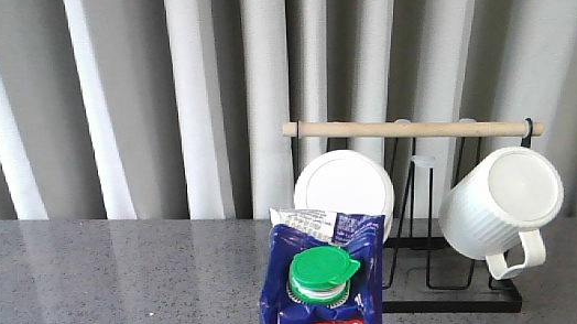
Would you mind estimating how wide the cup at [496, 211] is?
11.3cm

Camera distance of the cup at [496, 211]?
44.9cm

